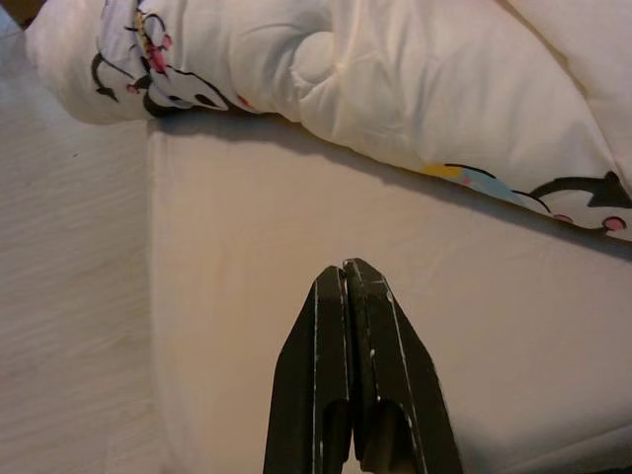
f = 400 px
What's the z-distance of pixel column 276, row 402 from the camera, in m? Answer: 0.069 m
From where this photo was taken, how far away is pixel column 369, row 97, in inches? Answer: 10.2 in
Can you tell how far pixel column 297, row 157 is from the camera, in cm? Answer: 33.7 cm
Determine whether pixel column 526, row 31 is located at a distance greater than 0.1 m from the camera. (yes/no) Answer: yes
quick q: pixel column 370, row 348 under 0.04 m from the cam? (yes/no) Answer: no
